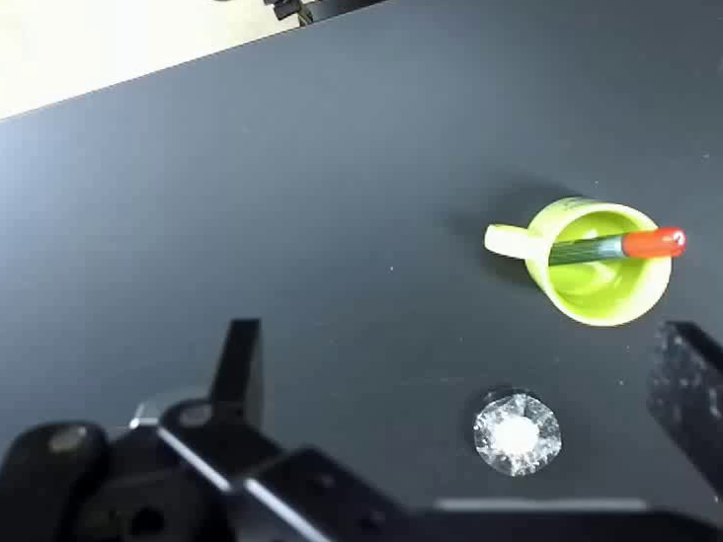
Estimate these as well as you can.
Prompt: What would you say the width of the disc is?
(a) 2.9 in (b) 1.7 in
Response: a

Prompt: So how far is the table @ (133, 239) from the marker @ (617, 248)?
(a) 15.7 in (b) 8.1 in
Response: a

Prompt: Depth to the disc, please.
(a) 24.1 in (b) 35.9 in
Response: a

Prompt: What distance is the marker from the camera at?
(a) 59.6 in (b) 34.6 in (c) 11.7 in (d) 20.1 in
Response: d

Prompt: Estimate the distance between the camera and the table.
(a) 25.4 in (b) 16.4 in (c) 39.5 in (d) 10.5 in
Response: a

